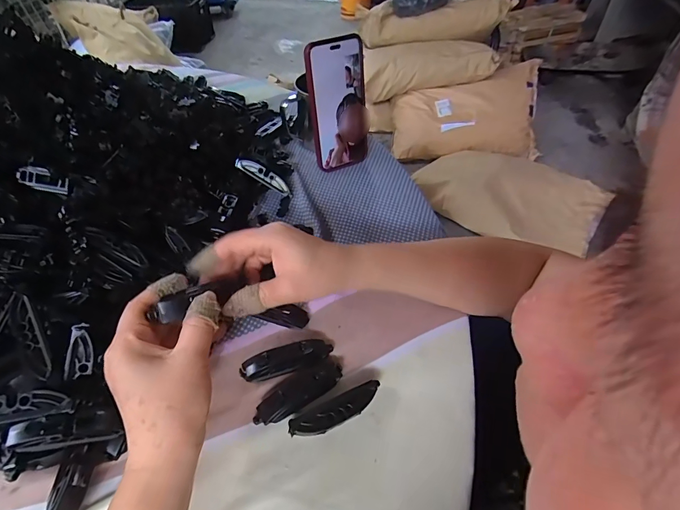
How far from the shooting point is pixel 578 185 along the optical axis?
5.799 feet

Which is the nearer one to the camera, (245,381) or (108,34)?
(245,381)

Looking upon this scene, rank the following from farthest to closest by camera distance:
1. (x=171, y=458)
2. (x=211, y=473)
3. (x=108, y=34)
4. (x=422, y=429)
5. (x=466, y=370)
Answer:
(x=108, y=34), (x=466, y=370), (x=422, y=429), (x=211, y=473), (x=171, y=458)

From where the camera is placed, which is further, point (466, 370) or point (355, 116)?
point (355, 116)

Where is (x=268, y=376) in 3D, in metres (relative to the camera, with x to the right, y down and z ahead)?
(-0.062, 0.104, 0.322)

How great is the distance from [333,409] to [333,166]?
34.0 cm

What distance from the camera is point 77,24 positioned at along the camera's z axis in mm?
1810

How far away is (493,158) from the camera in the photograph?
180.5 cm

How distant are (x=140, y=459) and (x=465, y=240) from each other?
317 mm

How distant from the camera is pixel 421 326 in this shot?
38.6 centimetres

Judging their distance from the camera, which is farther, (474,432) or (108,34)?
(108,34)

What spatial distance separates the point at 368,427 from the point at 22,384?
261 mm

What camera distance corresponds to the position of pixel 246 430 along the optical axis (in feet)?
0.965

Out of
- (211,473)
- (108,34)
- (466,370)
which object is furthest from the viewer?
(108,34)

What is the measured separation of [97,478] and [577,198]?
1.941 m

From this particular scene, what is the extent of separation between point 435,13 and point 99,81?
189.7 centimetres

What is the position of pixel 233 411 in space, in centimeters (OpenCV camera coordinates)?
(-8.8, 12.9, 30.6)

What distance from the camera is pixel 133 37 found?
6.371 ft

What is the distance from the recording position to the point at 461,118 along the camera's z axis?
6.224 feet

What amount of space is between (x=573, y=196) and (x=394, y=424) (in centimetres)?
176.2

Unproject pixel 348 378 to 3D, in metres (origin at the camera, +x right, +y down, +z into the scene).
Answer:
(0.006, 0.106, 0.330)

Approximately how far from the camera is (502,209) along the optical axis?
165.6cm

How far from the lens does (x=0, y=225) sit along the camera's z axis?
295 mm
